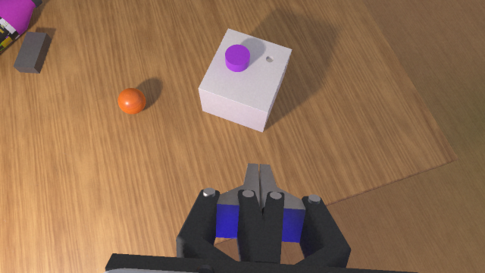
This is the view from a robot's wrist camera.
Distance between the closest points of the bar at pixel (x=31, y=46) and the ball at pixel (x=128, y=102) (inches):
6.0in
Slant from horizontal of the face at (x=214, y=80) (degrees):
0°
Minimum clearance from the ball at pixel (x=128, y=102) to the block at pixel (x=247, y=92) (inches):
3.4in
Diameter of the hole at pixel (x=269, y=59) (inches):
0.4in
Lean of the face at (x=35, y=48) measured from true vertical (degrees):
90°
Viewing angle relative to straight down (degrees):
21°
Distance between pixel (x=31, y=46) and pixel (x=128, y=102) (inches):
8.2in
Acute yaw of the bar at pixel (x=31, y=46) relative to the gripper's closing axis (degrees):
90°
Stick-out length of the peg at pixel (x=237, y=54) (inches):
0.6in
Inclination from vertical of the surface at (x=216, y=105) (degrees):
0°
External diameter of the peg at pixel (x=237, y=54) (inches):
1.4in
